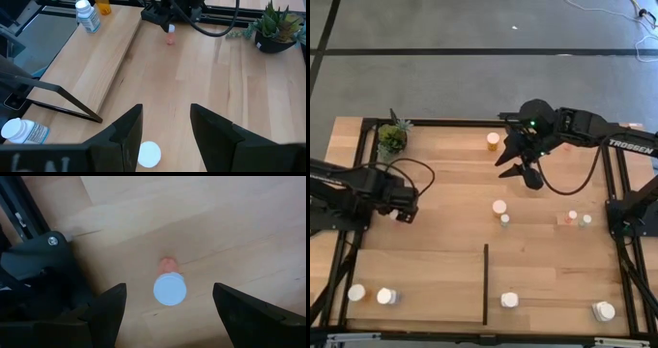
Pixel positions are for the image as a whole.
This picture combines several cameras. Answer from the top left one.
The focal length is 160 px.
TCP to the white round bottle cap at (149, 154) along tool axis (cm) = 12.4
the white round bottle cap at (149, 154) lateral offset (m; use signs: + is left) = +0.016
